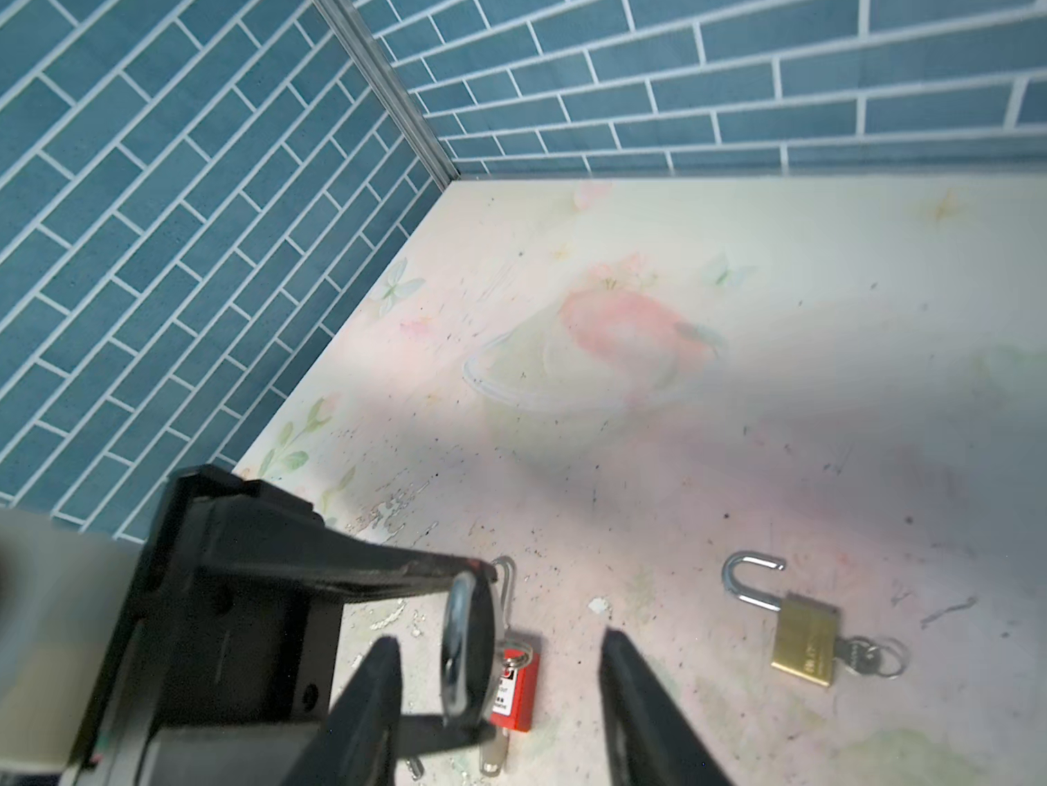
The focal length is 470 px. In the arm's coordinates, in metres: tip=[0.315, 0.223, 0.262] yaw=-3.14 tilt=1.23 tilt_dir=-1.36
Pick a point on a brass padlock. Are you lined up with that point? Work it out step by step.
Brass padlock: at (807, 620)
Where the gripper would land if it went straight down: (708, 756)
Gap right in the image ≈ 0.071 m
Gap up in the image ≈ 0.055 m
Image right, in the arm's axes = (cos(yaw), sin(yaw)) = (cos(-3.14), sin(-3.14)) = (-1.000, -0.002)
Image up, in the arm's axes = (-sin(yaw), cos(yaw)) = (0.002, -1.000)
Move = gap right * image right + gap up * image up = 0.071 * (-1.000, -0.002) + 0.055 * (0.002, -1.000) = (-0.071, -0.055) m
Goal = tip + move = (0.315, 0.223) + (-0.071, -0.055) = (0.244, 0.168) m
Length of the move = sqrt((-0.071)^2 + (-0.055)^2) = 0.090 m
Lined up (within 0.02 m)? 0.090 >= 0.02, so no
